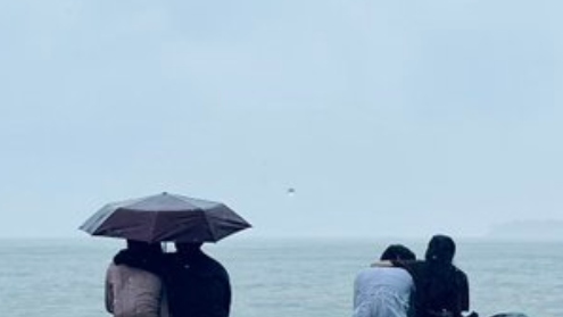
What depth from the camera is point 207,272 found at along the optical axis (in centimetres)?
848

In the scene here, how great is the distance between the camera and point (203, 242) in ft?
30.5

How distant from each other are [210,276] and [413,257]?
1.53 m

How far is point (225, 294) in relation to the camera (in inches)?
333

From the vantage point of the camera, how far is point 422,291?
29.2ft

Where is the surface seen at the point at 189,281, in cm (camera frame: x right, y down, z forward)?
(-44, 58, 841)

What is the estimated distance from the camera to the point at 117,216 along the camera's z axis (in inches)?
366

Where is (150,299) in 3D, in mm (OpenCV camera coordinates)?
(-607, 655, 8238)

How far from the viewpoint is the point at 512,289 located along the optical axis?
6211 cm

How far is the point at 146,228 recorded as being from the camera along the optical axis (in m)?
9.09

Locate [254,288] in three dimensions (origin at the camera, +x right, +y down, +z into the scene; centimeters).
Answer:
(-97, 464, 6336)

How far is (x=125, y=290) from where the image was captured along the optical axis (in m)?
8.30

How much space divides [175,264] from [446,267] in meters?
1.43

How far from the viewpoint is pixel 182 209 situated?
9.25m
